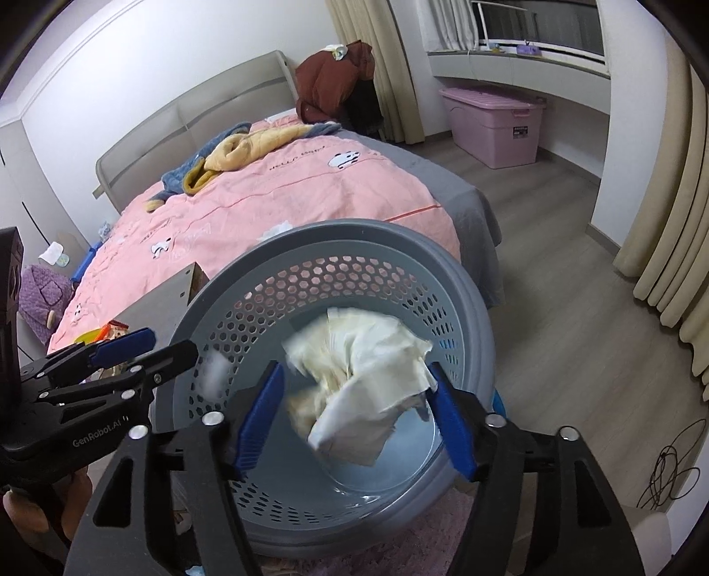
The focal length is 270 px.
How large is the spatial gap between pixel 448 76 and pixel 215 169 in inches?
65.15

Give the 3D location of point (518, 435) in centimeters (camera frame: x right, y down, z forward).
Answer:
(5.0, 4.3, 6.5)

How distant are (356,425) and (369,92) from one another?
162.1cm

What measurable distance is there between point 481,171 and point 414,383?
5.628 feet

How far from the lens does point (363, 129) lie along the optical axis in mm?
1335

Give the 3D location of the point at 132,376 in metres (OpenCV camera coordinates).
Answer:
(-0.106, 0.038, 0.093)

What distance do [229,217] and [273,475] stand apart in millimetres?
493

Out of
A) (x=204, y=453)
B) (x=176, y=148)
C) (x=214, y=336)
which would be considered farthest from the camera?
(x=176, y=148)

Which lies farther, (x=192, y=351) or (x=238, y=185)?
(x=238, y=185)

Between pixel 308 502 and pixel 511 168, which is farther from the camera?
pixel 511 168

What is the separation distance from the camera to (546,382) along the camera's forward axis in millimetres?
622

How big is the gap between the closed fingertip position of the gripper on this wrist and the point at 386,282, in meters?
0.14

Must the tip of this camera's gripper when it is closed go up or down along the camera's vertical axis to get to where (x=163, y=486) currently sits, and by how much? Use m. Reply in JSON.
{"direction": "down", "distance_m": 0.020}

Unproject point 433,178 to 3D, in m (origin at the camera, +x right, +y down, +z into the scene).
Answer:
(0.178, -0.270, 0.561)

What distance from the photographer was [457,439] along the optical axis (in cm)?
7.6

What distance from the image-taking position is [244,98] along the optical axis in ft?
5.15

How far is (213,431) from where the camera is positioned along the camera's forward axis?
0.07m

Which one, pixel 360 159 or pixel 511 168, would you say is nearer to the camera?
pixel 360 159

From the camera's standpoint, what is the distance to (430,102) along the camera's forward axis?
1.61m

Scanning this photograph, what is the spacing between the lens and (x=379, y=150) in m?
0.75

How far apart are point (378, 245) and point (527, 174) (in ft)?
5.43

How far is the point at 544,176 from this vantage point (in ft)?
4.12

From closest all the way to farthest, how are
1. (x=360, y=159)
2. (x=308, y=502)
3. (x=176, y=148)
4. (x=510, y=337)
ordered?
(x=308, y=502), (x=360, y=159), (x=510, y=337), (x=176, y=148)

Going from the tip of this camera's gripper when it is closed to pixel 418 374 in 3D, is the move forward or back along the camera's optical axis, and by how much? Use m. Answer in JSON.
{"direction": "back", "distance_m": 0.024}

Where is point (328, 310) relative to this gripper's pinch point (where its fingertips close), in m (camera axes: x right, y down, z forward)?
(-0.031, -0.021, 0.187)

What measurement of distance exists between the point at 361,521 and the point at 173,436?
0.271 ft

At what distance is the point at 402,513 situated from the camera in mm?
85
